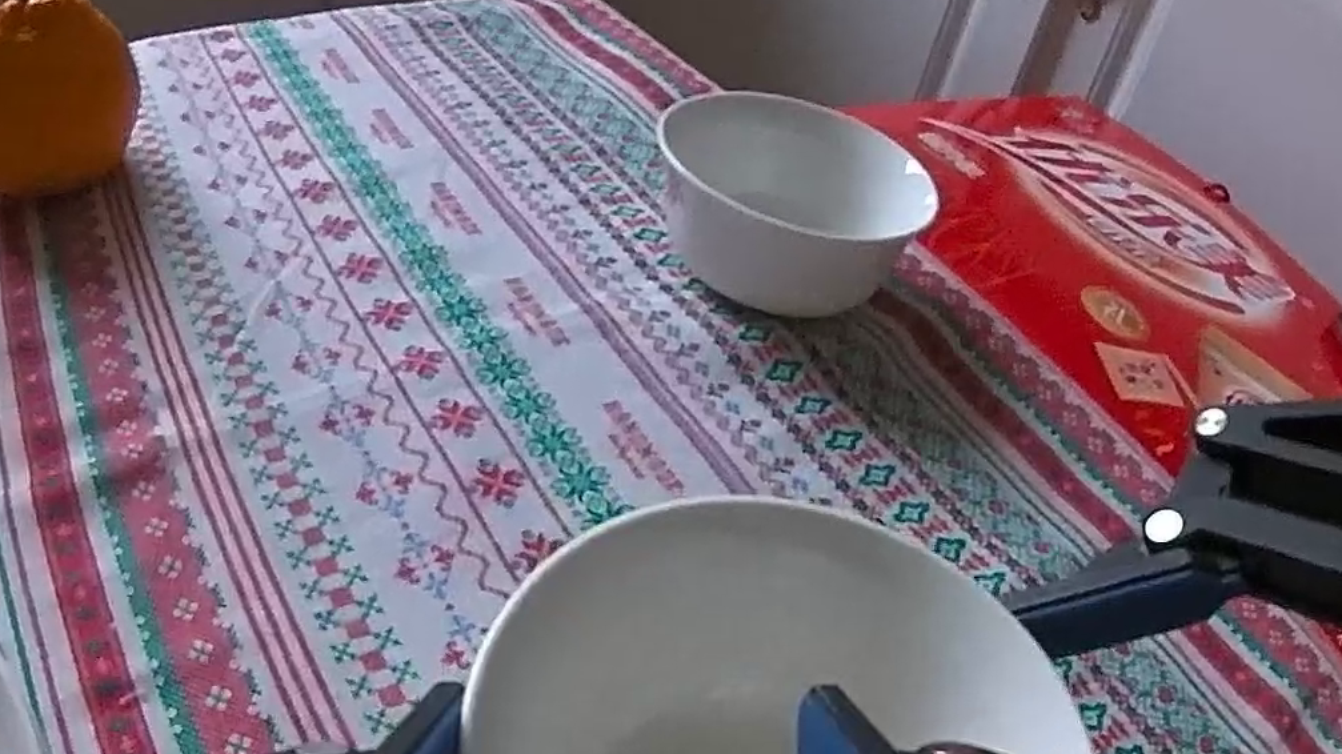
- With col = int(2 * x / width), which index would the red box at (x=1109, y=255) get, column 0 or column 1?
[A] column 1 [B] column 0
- A
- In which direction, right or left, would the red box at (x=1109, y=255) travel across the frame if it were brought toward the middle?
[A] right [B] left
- B
